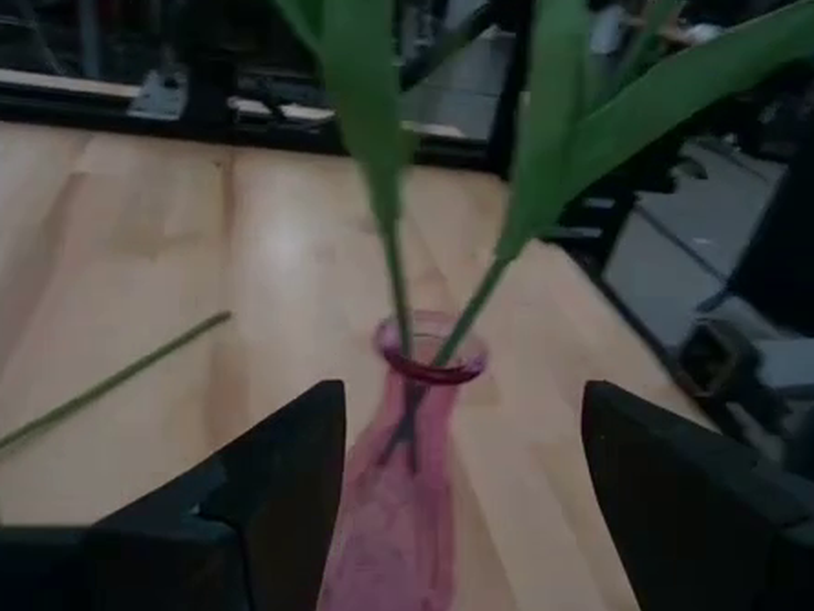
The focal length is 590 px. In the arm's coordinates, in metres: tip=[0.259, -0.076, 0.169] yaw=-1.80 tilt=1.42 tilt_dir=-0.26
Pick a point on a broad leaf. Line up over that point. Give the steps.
Broad leaf: pixel (562, 26)
Spot straight below the gripper: below the picture
Gap right in the picture ≈ 0.013 m
Gap up in the picture ≈ 0.079 m
Picture right, in the arm's axes = (cos(yaw), sin(yaw)) = (cos(-1.80), sin(-1.80)) = (-0.227, -0.974)
Picture up, in the arm's axes = (-sin(yaw), cos(yaw)) = (0.974, -0.227)
Move = gap right × picture right + gap up × picture up = 0.013 × (-0.227, -0.974) + 0.079 × (0.974, -0.227) = (0.074, -0.031) m
New position = tip + move = (0.259, -0.076) + (0.074, -0.031) = (0.333, -0.107) m
Length of the move = √(0.074² + (-0.031)²) = 0.080 m
Lined up to begin with (within 0.02 m)? 0.080 ≥ 0.02, so no
